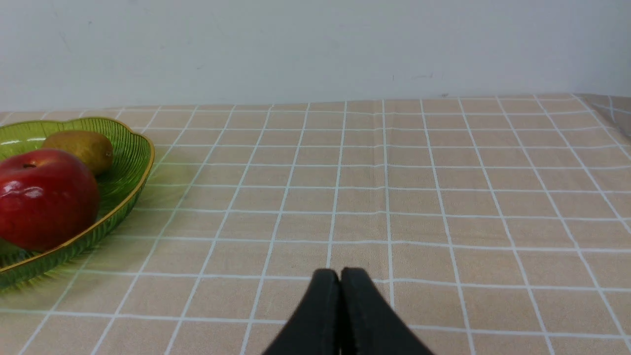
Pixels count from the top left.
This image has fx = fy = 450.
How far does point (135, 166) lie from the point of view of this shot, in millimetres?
~436 mm.
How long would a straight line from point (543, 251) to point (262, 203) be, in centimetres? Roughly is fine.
~24 cm.
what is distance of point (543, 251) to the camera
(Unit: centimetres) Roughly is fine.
~35 cm.
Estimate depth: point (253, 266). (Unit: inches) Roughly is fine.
~13 in.
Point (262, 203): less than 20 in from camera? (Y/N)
Y.
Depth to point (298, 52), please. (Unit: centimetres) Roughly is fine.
~55 cm.
